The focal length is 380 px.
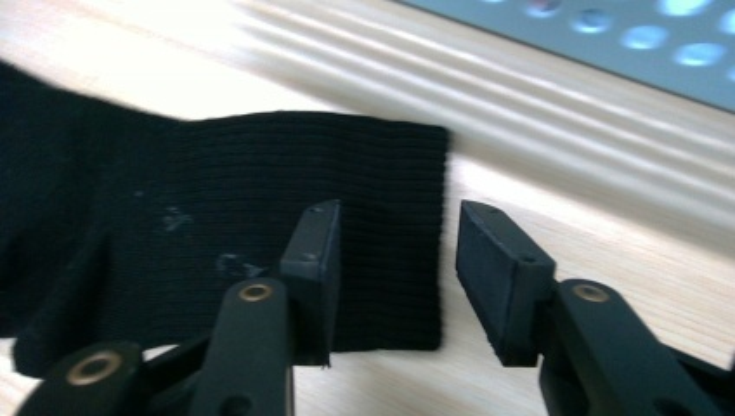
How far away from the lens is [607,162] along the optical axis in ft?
0.409

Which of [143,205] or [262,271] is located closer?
[262,271]

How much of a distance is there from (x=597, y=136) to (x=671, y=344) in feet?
0.226

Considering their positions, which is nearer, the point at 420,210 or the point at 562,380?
the point at 562,380

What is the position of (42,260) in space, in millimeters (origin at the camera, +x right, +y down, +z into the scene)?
(-119, 20, 137)

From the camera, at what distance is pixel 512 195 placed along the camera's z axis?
126mm

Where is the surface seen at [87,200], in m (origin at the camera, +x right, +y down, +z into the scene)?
(-0.104, -0.003, 0.139)

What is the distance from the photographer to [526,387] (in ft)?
0.382

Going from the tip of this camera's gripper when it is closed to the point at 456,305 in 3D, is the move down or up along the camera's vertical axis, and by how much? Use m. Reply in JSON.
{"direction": "down", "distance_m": 0.025}

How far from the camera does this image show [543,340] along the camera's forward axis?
0.237 ft

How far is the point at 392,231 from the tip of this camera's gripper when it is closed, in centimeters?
1.5

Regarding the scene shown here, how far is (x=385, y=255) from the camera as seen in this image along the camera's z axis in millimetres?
126

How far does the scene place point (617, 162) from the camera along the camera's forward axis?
12.5cm

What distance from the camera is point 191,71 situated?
144 millimetres

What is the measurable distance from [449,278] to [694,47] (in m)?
0.095

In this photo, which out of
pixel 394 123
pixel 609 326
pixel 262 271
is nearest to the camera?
pixel 609 326

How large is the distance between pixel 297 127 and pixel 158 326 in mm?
76

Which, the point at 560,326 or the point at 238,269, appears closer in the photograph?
the point at 560,326

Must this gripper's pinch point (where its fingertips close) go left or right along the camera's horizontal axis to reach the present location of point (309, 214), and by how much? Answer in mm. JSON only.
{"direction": "left", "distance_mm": 23}

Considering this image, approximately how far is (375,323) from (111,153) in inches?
4.57

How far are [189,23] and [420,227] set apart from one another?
12.0 cm

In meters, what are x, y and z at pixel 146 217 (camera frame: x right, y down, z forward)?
(-0.080, 0.004, 0.136)

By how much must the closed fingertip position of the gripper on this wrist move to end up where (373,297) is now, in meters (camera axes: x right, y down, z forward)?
(-0.007, 0.023, 0.012)

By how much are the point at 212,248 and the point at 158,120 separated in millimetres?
54

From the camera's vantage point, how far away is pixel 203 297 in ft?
0.367

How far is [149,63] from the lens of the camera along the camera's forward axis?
14.6 centimetres

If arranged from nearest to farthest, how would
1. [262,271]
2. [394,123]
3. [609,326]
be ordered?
[609,326] < [262,271] < [394,123]
